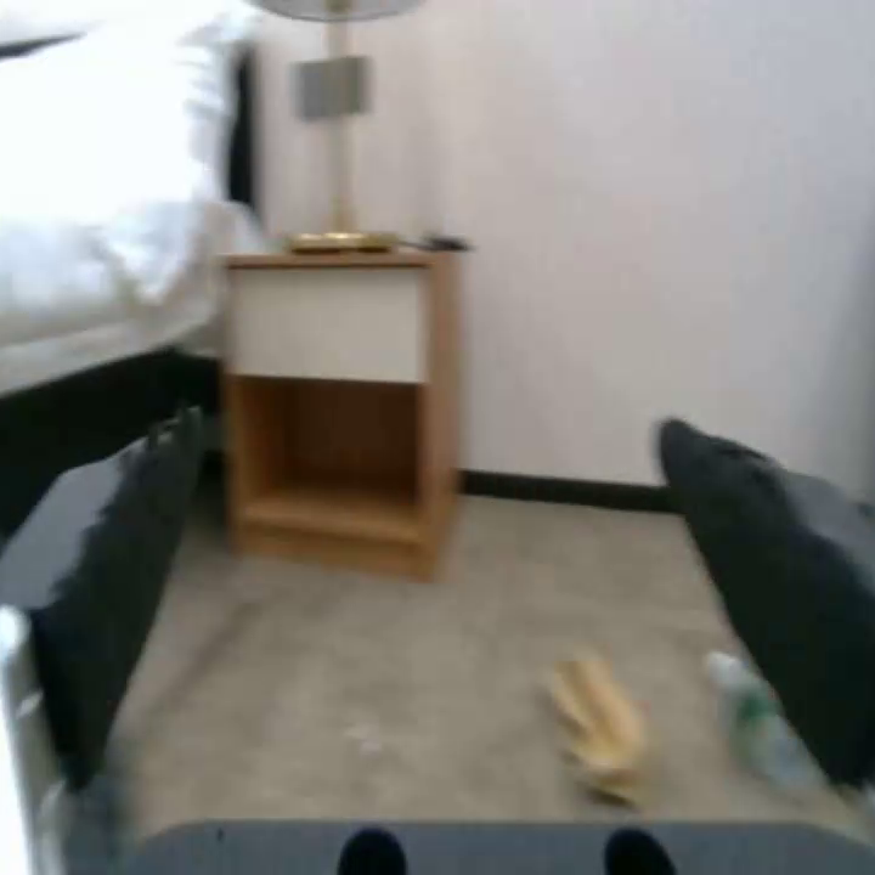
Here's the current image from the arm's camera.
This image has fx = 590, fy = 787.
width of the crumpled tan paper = 11 cm
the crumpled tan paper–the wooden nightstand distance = 84 cm
